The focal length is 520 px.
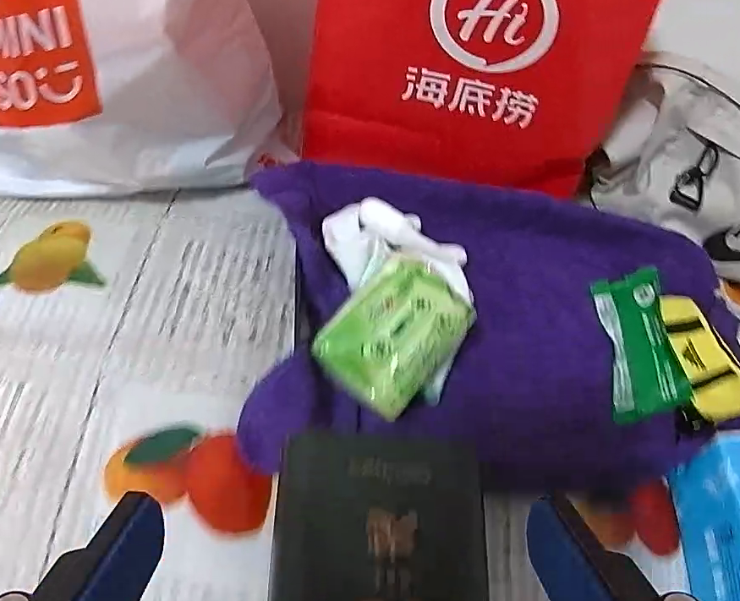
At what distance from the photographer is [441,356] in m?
0.260

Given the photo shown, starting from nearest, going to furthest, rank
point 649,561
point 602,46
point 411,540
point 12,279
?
point 411,540 < point 649,561 < point 12,279 < point 602,46

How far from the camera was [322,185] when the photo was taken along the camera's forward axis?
0.341 metres

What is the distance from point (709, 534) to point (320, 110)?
0.381 meters

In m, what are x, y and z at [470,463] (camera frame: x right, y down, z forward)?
(0.040, 0.064, 0.195)

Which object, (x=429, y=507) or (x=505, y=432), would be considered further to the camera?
(x=505, y=432)

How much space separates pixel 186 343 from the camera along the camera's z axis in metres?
0.276

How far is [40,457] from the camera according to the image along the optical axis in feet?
0.698

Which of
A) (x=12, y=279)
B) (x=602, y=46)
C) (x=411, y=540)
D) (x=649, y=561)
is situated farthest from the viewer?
(x=602, y=46)

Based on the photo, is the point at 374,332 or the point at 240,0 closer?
the point at 374,332

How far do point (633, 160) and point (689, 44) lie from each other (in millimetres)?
177

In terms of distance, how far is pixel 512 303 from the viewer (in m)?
0.342

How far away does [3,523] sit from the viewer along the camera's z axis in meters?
0.185

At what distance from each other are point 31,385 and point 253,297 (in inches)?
5.54

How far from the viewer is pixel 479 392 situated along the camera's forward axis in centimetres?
28.7

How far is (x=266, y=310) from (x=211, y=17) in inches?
7.10

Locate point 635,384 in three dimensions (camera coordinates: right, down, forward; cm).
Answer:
(17.2, 5.0, 30.2)

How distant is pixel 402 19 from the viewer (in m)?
0.309

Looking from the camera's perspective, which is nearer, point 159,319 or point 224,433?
point 224,433

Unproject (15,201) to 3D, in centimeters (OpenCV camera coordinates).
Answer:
(-26.6, -8.3, 32.4)

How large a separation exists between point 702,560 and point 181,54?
409 mm

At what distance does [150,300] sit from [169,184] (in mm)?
88

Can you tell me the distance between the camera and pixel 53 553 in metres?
0.185
